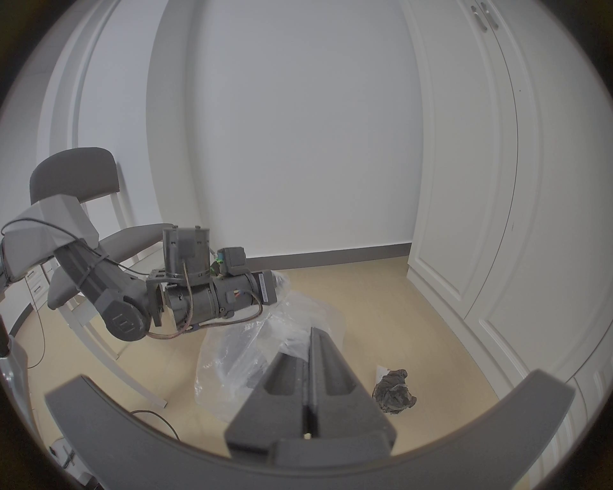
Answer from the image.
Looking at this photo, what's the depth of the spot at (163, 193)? The range from the camera to the spot at (163, 193) is 0.494 meters.
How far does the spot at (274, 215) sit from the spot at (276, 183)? The real-world distance between the spot at (276, 183) and the spot at (274, 215) is approximately 0.162 meters.
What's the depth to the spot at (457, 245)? In camera coordinates, the spot at (457, 245) has a depth of 0.443 meters.
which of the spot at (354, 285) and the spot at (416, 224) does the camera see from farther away Given the spot at (354, 285) and the spot at (416, 224), the farther one from the lens is the spot at (354, 285).
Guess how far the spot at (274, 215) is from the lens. The z-distance from the camera to the spot at (274, 215) is 0.820 meters.
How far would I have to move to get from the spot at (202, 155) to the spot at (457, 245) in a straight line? The vector from the spot at (202, 155) to the spot at (457, 245) has a length of 1.138 meters.
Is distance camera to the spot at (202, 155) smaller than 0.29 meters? Nope.
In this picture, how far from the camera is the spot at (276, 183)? From the viewpoint of this photo, the spot at (276, 183) is 0.753 meters away.
